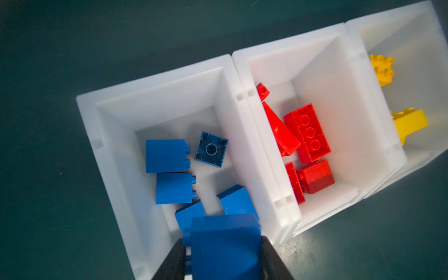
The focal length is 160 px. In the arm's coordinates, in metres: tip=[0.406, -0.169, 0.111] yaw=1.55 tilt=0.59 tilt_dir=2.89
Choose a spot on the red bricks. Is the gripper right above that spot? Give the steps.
Red bricks: pixel (308, 133)
Spot straight below the gripper: (219, 238)
Error right in the picture ≈ 0.127 m
Error up in the picture ≈ 0.079 m
Picture right, in the arm's axes = (cos(yaw), sin(yaw)) = (cos(1.55), sin(1.55)) = (0.021, 1.000)
Picture up, in the arm's axes = (-sin(yaw), cos(yaw)) = (-1.000, 0.021)
Move = error right · picture right + error up · picture up = 0.127 · (0.021, 1.000) + 0.079 · (-1.000, 0.021) = (-0.076, 0.129) m
New position = tip + move = (0.406, -0.169) + (-0.076, 0.129) = (0.330, -0.040) m
Distance to move = √((-0.076)² + 0.129²) = 0.150 m
Lined up (within 0.02 m)? 0.150 ≥ 0.02, so no
